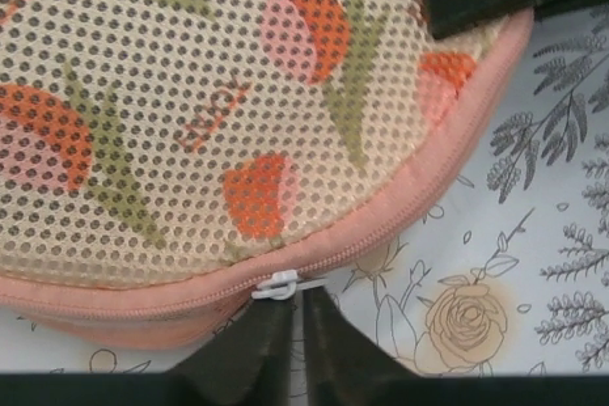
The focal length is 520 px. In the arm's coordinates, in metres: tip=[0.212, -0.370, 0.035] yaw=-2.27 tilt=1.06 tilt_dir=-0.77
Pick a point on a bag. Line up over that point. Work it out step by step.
Bag: pixel (161, 109)
Going straight down, the gripper lands at: (296, 288)
Error right in the picture ≈ -0.036 m
Error up in the picture ≈ 0.041 m
Picture right, in the arm's axes = (cos(yaw), sin(yaw)) = (cos(-2.27), sin(-2.27)) = (-0.644, -0.765)
Picture up, in the arm's axes = (-sin(yaw), cos(yaw)) = (0.765, -0.644)
Move = error right × picture right + error up × picture up = -0.036 × (-0.644, -0.765) + 0.041 × (0.765, -0.644) = (0.055, 0.001) m
Target = tip + move = (0.212, -0.370) + (0.055, 0.001) = (0.267, -0.369) m
Length of the move = √(0.055² + 0.001²) = 0.055 m
Lined up before moving (within 0.02 m)? 0.055 ≥ 0.02, so no
